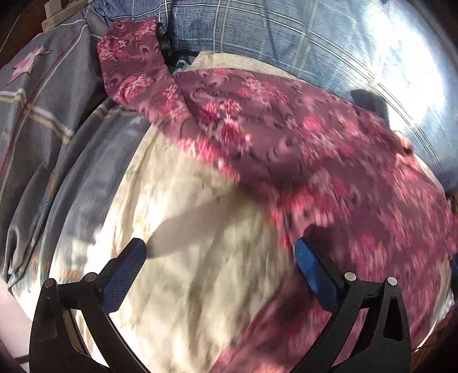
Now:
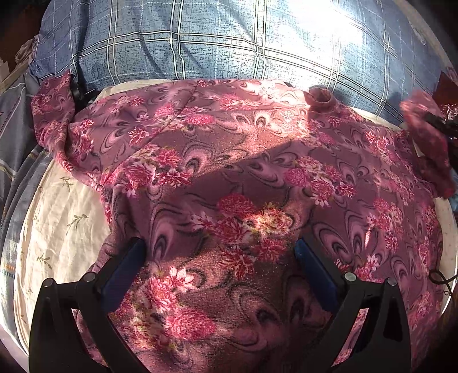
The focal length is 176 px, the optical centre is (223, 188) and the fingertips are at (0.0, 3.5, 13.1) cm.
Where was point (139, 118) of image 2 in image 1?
[288, 122]
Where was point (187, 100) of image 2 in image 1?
[329, 121]
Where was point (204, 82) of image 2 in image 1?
[330, 96]
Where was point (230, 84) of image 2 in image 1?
[348, 107]
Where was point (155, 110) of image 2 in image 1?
[302, 118]
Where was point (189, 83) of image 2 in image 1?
[321, 95]
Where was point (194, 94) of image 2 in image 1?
[329, 111]
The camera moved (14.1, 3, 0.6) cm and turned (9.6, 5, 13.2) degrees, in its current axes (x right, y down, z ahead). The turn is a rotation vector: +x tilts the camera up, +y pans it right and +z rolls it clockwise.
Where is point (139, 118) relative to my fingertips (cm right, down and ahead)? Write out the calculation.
Match in image 1: (288, 122)
Lens distortion: too large to triangulate
Depth ≈ 17.5 cm
Right of the camera ≈ -9.6 cm
Down from the camera ≈ -8.2 cm
From the fingertips = (right, down, depth) − fingertips = (-9.6, -8.2, 17.5) − (0.0, 3.5, 13.1) = (-9.6, -11.7, 4.4) cm
Would the fingertips close on that exact spot? no
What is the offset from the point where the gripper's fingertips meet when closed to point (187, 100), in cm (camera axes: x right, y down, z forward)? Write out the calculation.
Match in image 1: (329, 121)
Lens distortion: too large to triangulate
Depth ≈ 19.7 cm
Right of the camera ≈ -4.5 cm
Down from the camera ≈ -11.0 cm
From the fingertips = (right, down, depth) − fingertips = (-4.5, -11.0, 19.7) − (0.0, 3.5, 13.1) = (-4.5, -14.5, 6.6) cm
Would the fingertips close on that exact spot? no
